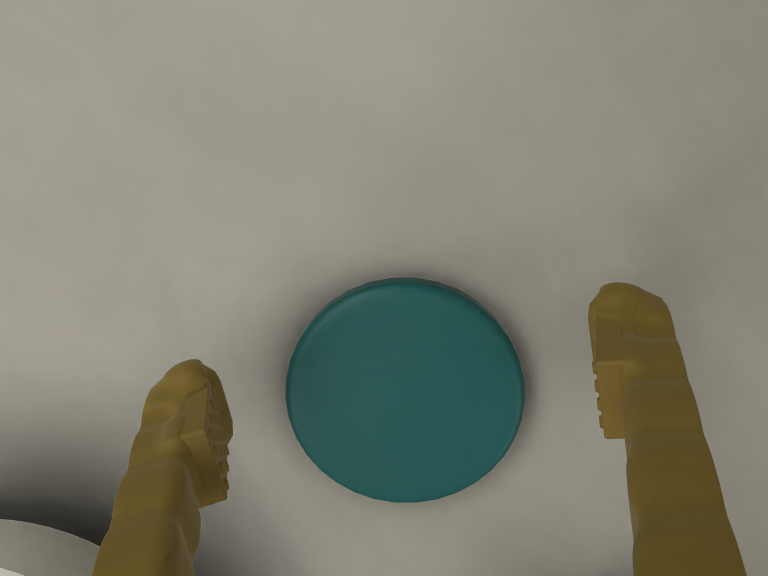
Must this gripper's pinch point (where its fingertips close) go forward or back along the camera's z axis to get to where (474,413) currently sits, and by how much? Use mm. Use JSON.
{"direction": "forward", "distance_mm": 23}

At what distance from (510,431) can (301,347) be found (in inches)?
2.71

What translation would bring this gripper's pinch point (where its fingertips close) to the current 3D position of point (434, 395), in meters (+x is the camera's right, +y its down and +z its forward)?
(0.010, 0.012, 0.021)

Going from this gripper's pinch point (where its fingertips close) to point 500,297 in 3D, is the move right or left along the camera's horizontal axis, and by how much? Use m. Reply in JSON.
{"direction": "right", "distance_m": 0.030}

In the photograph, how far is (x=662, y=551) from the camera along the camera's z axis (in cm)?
7.8

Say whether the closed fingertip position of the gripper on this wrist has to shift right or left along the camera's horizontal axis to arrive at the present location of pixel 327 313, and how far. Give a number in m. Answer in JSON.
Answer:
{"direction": "left", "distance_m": 0.022}

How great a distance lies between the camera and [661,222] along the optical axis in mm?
185

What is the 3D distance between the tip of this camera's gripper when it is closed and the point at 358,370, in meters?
0.02

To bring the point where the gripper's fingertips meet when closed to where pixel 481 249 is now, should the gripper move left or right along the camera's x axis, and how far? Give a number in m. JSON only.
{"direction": "right", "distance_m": 0.023}

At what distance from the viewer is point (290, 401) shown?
0.20 metres

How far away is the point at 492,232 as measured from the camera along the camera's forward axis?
0.614ft

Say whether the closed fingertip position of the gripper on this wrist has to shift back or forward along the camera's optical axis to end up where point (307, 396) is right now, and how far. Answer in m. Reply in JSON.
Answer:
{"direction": "forward", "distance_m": 0.023}

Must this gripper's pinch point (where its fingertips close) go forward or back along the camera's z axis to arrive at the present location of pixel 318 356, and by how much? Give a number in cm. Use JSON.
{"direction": "forward", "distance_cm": 1.9}

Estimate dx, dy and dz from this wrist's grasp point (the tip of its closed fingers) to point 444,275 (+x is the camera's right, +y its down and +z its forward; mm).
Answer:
(13, -24, 19)

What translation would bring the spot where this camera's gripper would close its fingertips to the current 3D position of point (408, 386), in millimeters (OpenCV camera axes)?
(2, 9, 21)

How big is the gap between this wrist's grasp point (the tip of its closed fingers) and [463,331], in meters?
0.03

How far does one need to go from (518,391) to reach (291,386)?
0.07 meters

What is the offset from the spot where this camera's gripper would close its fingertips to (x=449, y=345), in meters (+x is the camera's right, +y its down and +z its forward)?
(0.014, -0.003, 0.017)

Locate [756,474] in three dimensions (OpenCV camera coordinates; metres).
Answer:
(0.120, 0.060, 0.206)

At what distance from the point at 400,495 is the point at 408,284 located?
0.07 metres
